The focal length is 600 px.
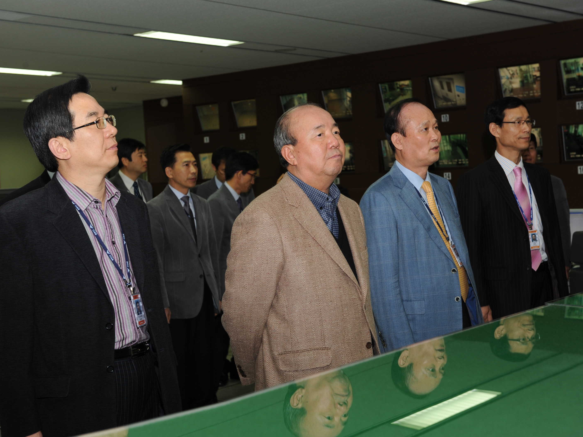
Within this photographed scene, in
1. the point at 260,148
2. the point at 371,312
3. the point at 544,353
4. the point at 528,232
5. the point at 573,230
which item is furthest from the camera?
the point at 260,148

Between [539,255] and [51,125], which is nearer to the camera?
[51,125]

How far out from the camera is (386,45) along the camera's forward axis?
762 cm

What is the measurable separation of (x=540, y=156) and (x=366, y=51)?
8.69 ft

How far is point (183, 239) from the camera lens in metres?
4.11

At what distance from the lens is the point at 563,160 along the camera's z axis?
688 cm

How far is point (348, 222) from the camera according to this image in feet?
7.35

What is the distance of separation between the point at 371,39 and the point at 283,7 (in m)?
2.04

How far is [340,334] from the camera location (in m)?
2.03

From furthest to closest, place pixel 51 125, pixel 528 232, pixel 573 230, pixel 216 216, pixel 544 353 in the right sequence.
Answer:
pixel 573 230 → pixel 216 216 → pixel 528 232 → pixel 51 125 → pixel 544 353

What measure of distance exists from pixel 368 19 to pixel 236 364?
4789 millimetres

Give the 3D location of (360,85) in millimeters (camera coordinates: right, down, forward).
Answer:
(961, -1848, 8263)

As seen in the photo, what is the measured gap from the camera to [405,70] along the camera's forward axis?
7841mm

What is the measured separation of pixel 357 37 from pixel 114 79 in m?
4.36

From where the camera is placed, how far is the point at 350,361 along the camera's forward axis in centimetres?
204

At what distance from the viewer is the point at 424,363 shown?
4.33ft

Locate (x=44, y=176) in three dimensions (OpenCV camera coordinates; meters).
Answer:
(-1.18, -0.20, 2.88)

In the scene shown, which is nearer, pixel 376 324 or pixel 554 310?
pixel 554 310

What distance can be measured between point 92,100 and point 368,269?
115 cm

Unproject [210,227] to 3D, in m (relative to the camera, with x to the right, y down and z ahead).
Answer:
(-0.60, 0.07, 4.44)

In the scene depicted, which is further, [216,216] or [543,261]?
[216,216]

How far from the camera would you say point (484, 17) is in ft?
20.2

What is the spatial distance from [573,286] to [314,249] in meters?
3.14
